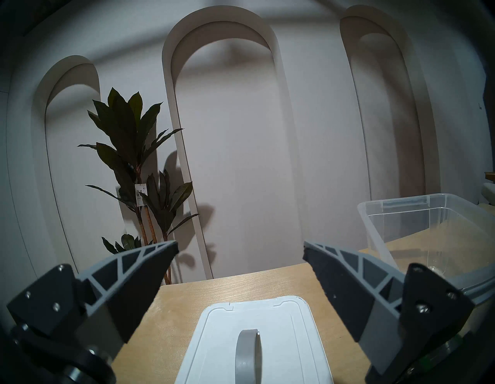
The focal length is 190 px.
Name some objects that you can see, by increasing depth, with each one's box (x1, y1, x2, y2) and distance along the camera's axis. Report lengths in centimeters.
gray tape roll: [235, 329, 262, 384], 20.5 cm
white plastic lid: [175, 296, 333, 384], 24.2 cm
green potted plant: [78, 88, 181, 243], 87.2 cm

